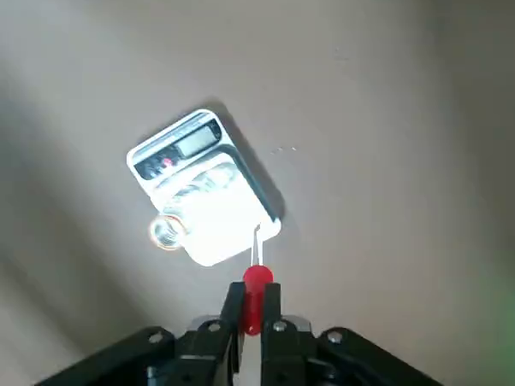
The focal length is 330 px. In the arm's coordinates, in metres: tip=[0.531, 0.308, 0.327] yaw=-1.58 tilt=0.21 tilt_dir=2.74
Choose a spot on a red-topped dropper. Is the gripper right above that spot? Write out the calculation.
Red-topped dropper: pixel (257, 279)
Where the gripper would land: (287, 151)
Offset right in the picture ≈ 0.000 m
Offset up in the picture ≈ 0.006 m, ignoring height (the point only appears below the landing spot because of the viewpoint)
Picture right, in the arm's axes = (cos(yaw), sin(yaw)) = (cos(-1.58), sin(-1.58)) = (-0.009, -1.000)
Picture up, in the arm's axes = (-sin(yaw), cos(yaw)) = (1.000, -0.009)
Move = offset right · picture right + offset up · picture up = 0.000 · (-0.009, -1.000) + 0.006 · (1.000, -0.009) = (0.006, 0.000) m
Goal = tip + move = (0.531, 0.308) + (0.006, 0.000) = (0.537, 0.308) m
Distance to move = √(0.006² + 0.000²) = 0.006 m
Lined up (within 0.02 m)? 0.006 < 0.02, so yes
